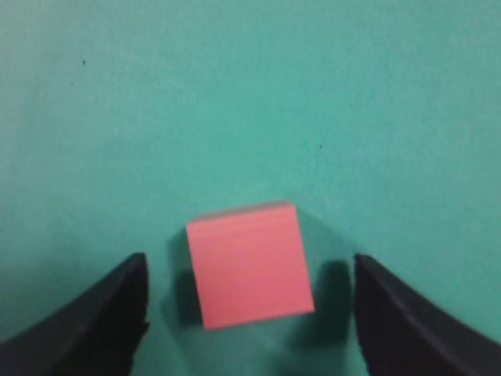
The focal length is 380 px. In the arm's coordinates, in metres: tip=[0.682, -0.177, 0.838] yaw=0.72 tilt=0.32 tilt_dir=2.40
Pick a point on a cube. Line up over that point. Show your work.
Cube: at (248, 264)
Where the gripper would land: (248, 254)
Gap right in the image ≈ 0.000 m
Gap up in the image ≈ 0.001 m
Image right, in the arm's axes = (cos(yaw), sin(yaw)) = (cos(0.72), sin(0.72)) = (0.752, 0.659)
Image up, in the arm's axes = (-sin(yaw), cos(yaw)) = (-0.659, 0.752)
Move = gap right · image right + gap up · image up = 0.000 · (0.752, 0.659) + 0.001 · (-0.659, 0.752) = (-0.001, 0.001) m
Target = tip + move = (0.682, -0.177) + (-0.001, 0.001) = (0.681, -0.176) m
Distance to move = √((-0.001)² + 0.001²) = 0.001 m
Already lined up (within 0.02 m)? 0.001 < 0.02, so yes
